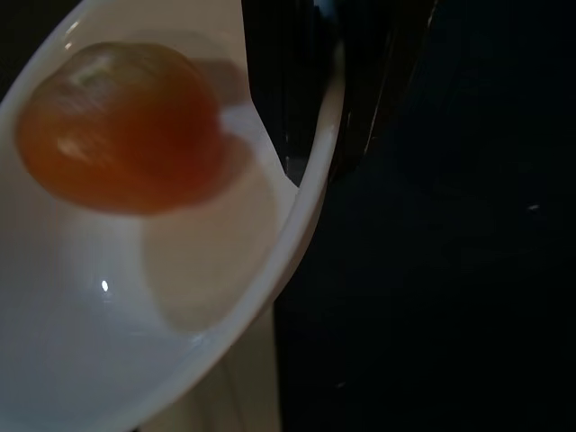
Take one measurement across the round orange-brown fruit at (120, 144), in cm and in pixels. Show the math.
Physical size ≈ 5.8 cm
Edges: (120, 42), (120, 211)
Size in the image = 211 − 42 = 169 px
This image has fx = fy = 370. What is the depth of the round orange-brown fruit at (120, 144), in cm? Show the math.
Depth = focal length × physical size / size in the image = 370 × 5.8 / 169 = 12.7 cm
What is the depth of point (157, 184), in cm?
13.3
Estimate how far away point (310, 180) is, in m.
0.069
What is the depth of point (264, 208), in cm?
13.3
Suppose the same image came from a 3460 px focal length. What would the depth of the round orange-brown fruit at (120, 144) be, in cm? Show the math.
Depth = focal length × physical size / size in the image = 3460 × 5.8 / 169 = 118.7 cm
